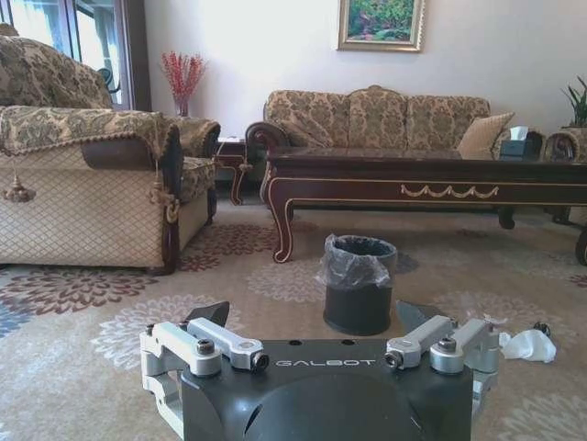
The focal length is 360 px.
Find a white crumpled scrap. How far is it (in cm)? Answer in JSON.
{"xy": [529, 345], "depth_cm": 101.4}
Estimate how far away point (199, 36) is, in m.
3.340
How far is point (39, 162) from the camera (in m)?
1.276
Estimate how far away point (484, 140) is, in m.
2.918
